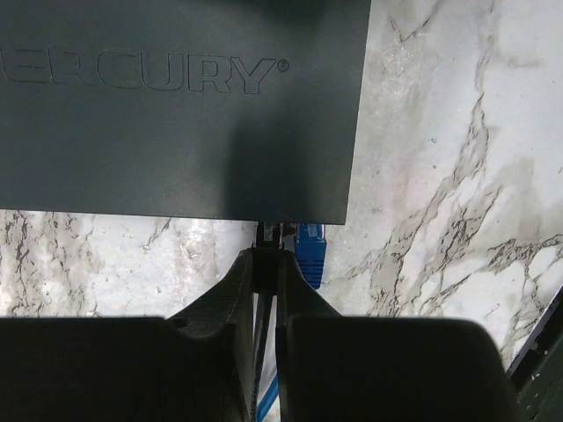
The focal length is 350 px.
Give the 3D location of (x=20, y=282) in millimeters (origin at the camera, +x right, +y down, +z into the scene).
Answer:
(-125, 32, 161)

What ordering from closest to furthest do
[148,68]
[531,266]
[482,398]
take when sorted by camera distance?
[482,398]
[148,68]
[531,266]

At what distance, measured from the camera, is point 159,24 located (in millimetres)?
106

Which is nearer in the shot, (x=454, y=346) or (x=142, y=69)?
(x=454, y=346)

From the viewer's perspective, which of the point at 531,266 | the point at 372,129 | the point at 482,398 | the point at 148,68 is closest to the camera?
the point at 482,398

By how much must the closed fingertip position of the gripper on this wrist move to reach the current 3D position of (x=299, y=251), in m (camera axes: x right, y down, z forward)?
(0.013, -0.003, 0.001)

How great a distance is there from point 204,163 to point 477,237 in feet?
0.417

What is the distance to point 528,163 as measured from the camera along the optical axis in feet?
0.486

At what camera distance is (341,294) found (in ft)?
0.547

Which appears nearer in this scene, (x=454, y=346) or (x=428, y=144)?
(x=454, y=346)

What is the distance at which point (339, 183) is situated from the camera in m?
0.125

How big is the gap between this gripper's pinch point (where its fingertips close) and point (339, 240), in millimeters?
34

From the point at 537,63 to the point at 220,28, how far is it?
12.4 centimetres

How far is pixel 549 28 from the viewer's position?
0.132 m

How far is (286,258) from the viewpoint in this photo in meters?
0.132

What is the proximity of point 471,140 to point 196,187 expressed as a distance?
0.377 ft

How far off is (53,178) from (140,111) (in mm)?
41

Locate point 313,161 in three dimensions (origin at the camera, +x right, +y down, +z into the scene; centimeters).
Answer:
(1.0, -1.9, 12.2)

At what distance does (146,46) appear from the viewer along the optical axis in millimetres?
108

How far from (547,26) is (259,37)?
11.3cm

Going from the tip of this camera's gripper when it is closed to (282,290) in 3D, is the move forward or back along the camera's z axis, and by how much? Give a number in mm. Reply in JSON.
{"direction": "back", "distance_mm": 50}

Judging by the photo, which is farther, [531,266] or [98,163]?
[531,266]

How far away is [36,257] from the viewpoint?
15.7 centimetres

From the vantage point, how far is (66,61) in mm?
109

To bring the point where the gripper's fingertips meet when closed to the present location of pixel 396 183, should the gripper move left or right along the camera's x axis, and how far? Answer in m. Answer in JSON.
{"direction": "right", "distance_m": 0.055}

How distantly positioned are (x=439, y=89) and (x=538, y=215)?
0.251ft

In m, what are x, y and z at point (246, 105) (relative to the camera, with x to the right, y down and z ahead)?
(-0.013, -0.036, 0.114)
